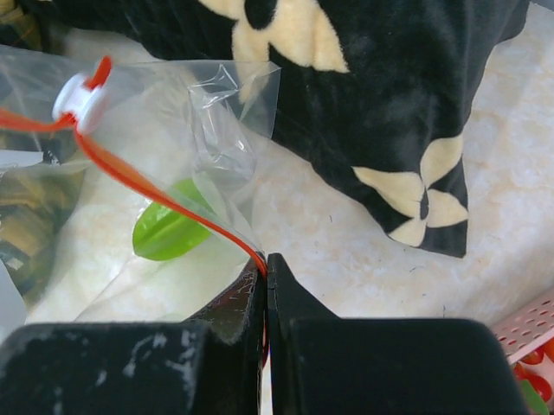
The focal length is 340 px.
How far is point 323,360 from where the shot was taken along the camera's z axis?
1.25 inches

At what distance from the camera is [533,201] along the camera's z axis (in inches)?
13.93

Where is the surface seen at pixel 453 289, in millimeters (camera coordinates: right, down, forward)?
(182, 81, 347)

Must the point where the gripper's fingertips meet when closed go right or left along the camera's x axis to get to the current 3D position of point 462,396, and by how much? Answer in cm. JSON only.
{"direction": "right", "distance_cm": 2.0}

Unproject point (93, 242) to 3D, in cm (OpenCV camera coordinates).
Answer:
(-21.1, 3.7, 38.7)

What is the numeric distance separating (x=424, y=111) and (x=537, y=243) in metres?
0.210

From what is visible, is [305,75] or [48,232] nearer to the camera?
[305,75]

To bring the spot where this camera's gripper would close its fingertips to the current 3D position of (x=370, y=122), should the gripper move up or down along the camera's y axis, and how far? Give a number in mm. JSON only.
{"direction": "up", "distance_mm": 88}

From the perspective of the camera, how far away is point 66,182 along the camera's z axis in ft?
1.239

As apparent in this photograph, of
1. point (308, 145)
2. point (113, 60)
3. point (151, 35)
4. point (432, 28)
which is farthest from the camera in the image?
point (113, 60)

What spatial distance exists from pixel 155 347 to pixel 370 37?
257 millimetres

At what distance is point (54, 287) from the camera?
15.08 inches

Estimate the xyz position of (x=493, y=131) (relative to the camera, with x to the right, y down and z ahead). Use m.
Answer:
(0.238, -0.087, 0.369)

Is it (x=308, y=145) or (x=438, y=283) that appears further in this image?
(x=438, y=283)

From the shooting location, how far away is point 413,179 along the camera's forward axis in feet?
0.932

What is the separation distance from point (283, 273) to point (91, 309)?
34.7 cm

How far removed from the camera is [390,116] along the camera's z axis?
25.6cm

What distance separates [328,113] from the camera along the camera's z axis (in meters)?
0.272

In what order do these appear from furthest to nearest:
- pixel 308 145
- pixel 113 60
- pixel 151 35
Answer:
1. pixel 113 60
2. pixel 151 35
3. pixel 308 145

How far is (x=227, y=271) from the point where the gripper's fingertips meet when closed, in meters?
0.231

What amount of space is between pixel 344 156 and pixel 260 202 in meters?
0.118

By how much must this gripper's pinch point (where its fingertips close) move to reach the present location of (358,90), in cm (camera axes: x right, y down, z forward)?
(6.5, -11.0, 10.4)

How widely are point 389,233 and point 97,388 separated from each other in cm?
30.5

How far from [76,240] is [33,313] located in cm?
9.3

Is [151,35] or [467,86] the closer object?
[467,86]

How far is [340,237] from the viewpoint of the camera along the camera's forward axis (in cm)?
36.5

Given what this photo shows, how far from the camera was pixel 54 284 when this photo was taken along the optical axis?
383mm
